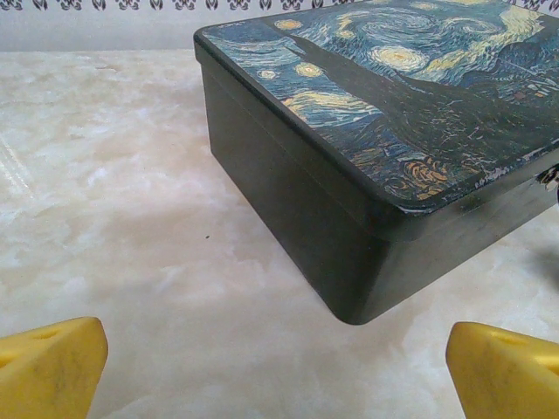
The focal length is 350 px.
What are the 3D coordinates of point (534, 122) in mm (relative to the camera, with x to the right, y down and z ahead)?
(111, -38, 145)

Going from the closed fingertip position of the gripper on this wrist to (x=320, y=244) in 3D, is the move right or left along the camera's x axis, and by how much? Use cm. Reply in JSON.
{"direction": "right", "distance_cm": 2.1}

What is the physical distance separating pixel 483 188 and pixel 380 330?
0.086 m

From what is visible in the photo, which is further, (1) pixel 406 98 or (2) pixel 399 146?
(1) pixel 406 98

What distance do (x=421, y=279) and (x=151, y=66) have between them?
0.332m

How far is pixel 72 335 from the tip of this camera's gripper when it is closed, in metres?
0.050

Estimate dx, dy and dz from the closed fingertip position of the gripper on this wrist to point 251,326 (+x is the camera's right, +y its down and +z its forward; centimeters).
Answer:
(-1.2, 2.2, 7.5)

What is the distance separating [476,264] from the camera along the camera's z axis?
0.198m

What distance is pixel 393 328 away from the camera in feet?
0.558

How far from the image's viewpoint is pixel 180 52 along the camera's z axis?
384 millimetres

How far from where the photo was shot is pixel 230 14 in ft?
1.266

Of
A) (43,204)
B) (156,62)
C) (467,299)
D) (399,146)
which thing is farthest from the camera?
(156,62)

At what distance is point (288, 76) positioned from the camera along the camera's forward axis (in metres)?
0.168

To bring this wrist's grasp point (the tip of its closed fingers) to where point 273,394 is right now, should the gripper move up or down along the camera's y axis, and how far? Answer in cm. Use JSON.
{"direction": "down", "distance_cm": 4.5}

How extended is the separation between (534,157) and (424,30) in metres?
0.126

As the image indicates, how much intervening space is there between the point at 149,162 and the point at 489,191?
0.702 ft

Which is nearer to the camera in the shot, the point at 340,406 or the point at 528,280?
the point at 340,406

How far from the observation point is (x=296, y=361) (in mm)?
158

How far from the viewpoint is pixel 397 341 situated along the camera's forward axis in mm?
166

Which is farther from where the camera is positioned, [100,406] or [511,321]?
[511,321]

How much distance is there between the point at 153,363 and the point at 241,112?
0.430 feet

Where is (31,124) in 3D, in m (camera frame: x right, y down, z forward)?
(-0.201, -0.073, 0.281)

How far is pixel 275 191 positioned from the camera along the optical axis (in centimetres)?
18.2

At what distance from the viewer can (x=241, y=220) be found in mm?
216

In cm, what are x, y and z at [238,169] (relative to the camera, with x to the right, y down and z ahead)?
(-2.3, -2.7, 22.2)

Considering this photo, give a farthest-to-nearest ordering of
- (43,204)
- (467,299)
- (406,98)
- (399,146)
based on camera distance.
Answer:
(43,204)
(467,299)
(406,98)
(399,146)

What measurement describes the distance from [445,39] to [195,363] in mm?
228
